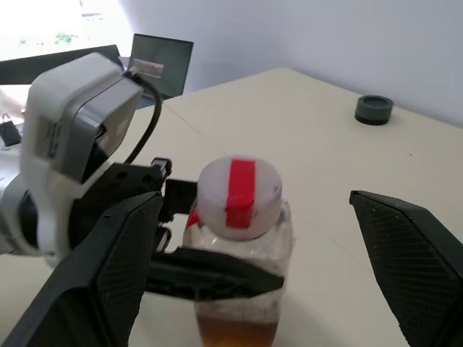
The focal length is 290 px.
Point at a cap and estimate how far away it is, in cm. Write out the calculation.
Pixel: (240, 188)
Edge pixels: (197, 195), (279, 201)
Span in the image = √((279 − 197)² + (201 − 195)²) = 82 px
Real span ≈ 3.4 cm
Depth = focal length × real span ÷ span in the image = 290 × 3.4 ÷ 82 = 12.0 cm
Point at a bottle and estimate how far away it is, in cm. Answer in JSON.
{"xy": [240, 216], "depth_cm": 11.2}
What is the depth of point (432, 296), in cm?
6.3
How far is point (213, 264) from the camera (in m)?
0.117
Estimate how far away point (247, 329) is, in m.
0.153
